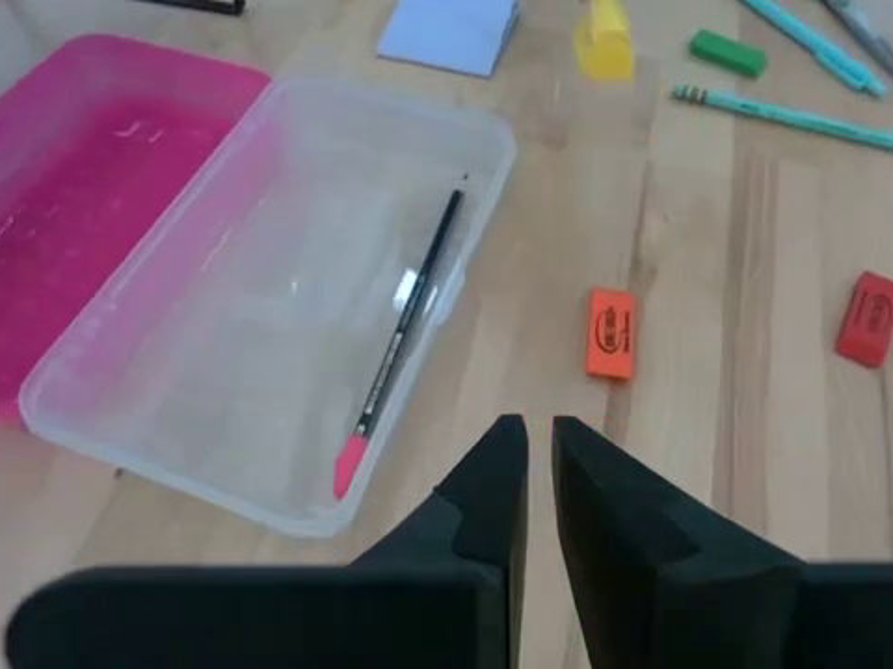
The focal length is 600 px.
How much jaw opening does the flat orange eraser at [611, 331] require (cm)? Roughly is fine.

2 centimetres

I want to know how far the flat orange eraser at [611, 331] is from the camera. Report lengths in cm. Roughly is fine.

27 centimetres

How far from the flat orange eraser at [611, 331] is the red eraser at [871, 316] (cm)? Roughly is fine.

12 centimetres

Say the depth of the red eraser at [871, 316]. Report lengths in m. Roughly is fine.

0.28 metres

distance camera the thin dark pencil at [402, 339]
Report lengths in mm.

265 millimetres

